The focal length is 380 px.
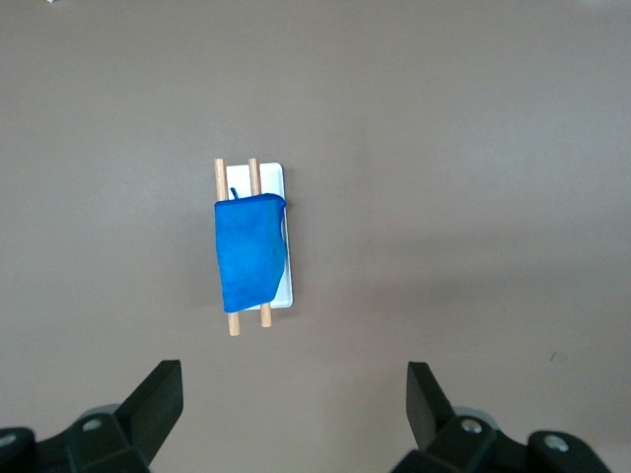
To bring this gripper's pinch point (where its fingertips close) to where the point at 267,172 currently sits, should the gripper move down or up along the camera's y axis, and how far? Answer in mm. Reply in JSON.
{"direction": "up", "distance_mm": 172}

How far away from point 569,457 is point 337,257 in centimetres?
55.5

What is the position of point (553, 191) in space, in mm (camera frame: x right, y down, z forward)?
(395, -82, 637)

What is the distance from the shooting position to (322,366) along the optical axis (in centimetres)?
66.2

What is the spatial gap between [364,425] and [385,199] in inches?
15.62

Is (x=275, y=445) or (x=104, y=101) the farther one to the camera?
(x=275, y=445)

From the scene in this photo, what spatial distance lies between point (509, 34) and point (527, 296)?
0.434 metres

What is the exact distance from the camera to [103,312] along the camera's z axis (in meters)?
0.655

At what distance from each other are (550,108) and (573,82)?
0.055 metres

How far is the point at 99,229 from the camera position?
0.643m

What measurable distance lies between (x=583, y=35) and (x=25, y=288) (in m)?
1.023

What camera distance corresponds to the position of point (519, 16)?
2.015ft

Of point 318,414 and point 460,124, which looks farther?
point 318,414

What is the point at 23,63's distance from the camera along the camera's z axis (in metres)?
0.621

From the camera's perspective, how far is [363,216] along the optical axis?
2.102ft

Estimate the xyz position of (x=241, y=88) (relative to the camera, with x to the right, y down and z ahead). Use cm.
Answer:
(-12.7, -25.0, 62.4)

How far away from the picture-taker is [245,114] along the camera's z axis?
0.627m

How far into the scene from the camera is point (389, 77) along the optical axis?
62.2 cm

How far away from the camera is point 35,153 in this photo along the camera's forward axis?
24.91 inches

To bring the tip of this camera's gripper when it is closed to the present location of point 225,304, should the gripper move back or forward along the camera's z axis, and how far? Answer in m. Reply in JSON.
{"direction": "forward", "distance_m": 0.358}

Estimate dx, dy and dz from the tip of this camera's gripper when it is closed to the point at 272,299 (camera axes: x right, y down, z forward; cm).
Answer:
(-5.6, 2.2, 39.0)

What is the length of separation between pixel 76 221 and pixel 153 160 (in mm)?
169

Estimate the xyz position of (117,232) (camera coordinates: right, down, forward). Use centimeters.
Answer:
(-34.0, -1.5, 64.4)

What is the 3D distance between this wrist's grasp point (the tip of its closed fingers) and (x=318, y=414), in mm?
560
